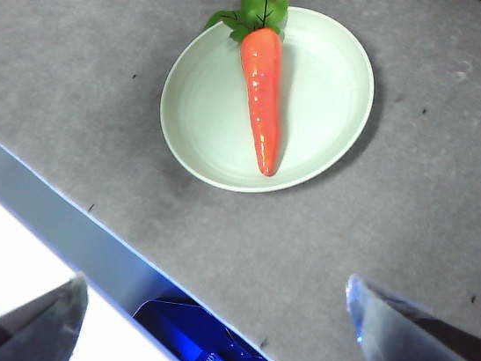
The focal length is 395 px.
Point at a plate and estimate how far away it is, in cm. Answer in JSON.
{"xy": [327, 98], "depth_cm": 37.8}
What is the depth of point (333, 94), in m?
0.377
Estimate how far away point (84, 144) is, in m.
0.433
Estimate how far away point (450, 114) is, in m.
0.347
